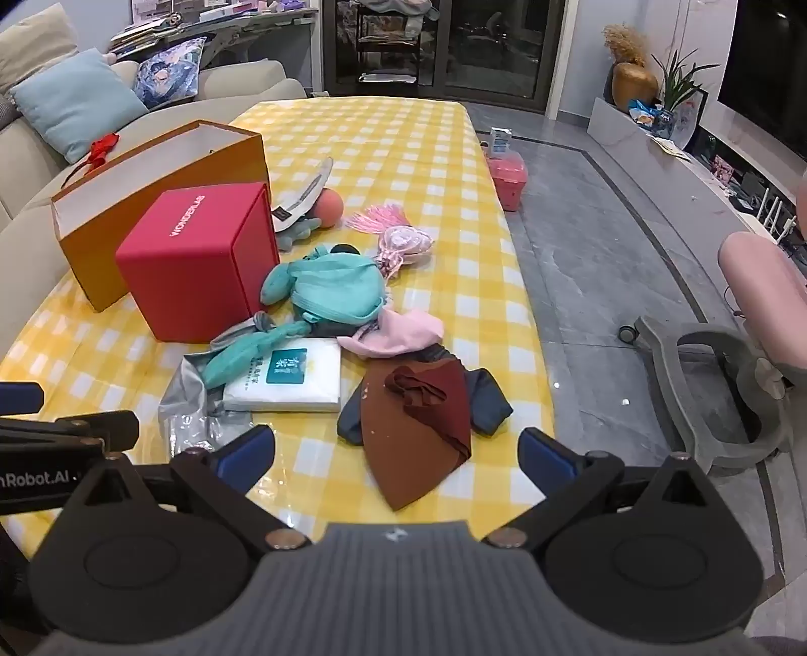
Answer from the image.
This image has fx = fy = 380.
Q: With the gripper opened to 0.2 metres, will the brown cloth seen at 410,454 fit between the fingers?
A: Yes.
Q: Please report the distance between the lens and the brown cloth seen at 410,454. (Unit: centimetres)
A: 27
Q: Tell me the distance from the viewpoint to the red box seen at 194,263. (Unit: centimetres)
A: 27
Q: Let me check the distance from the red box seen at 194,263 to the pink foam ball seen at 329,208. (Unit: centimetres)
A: 22
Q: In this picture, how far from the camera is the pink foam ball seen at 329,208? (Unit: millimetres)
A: 450
